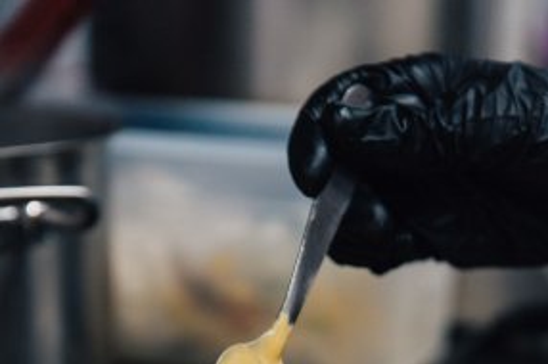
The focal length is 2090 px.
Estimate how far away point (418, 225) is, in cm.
110.3
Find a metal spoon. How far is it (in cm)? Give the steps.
Position in the image: (320, 223)
Edge pixels: (290, 322), (365, 87)
Size in pixels = sqrt((365 - 290)^2 + (322 - 87)^2) = 247 px
True size: about 11.3 cm
Depth = focal length * true size / size in pixels = 2090 * 11.3 / 247 = 95.6 cm
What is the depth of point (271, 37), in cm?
151.8
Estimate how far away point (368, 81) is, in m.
1.017
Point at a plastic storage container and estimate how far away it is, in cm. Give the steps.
Position in the image: (244, 267)
Edge pixels: (114, 190), (432, 363)
Size in pixels = sqrt((432 - 114)^2 + (363 - 190)^2) = 362 px
True size: about 24.5 cm
Depth = focal length * true size / size in pixels = 2090 * 24.5 / 362 = 141.5 cm
